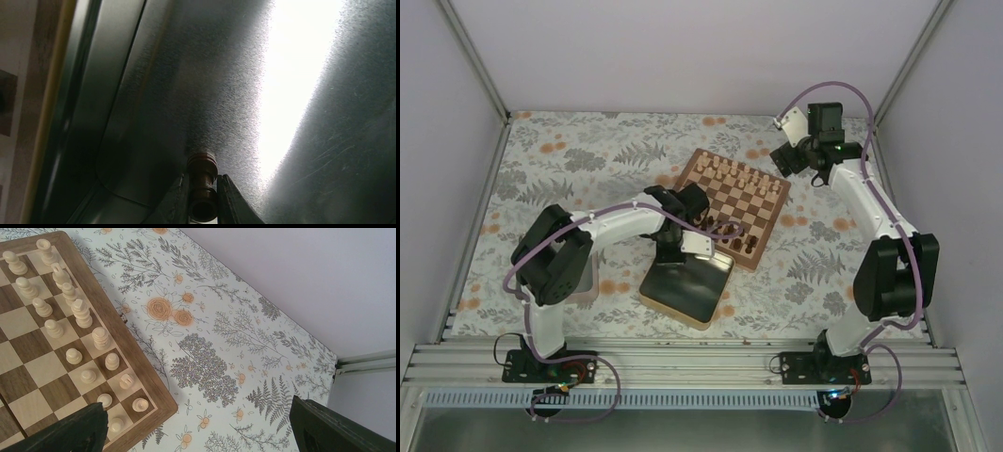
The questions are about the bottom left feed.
Which direction and how far sideways to align the fingertips with the flowered cloth at <224, 335>? No need to be exact. Say it as you would aloud.

Right by four centimetres

how much further forward from the gripper tips to the flowered cloth at <224, 335>
No need to be exact. Say it as you would aloud.

Twenty-five centimetres

